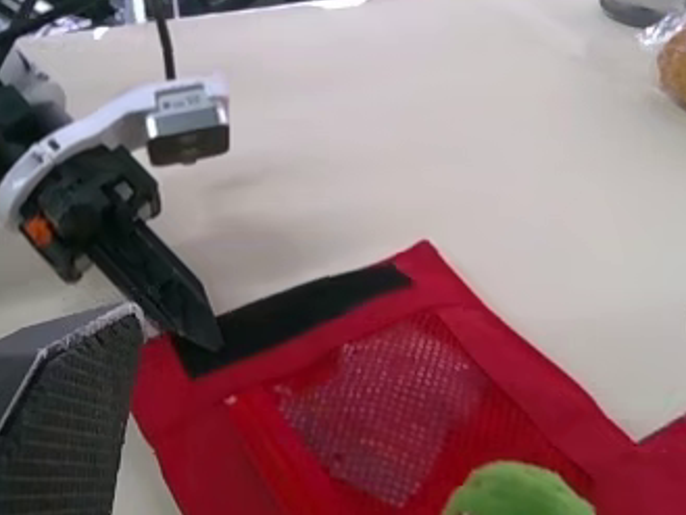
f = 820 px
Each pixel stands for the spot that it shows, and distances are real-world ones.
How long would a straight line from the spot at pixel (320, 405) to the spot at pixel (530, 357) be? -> Around 10.2 cm
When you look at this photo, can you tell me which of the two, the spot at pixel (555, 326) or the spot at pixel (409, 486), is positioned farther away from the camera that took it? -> The spot at pixel (555, 326)
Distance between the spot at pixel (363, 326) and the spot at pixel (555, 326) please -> Around 9.6 cm
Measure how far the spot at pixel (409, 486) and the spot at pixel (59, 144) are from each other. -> Around 21.6 cm
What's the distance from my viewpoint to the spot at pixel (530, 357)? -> Around 37.9 cm
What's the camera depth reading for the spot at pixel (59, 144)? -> Around 36.9 cm
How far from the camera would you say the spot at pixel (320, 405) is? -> Around 35.5 cm
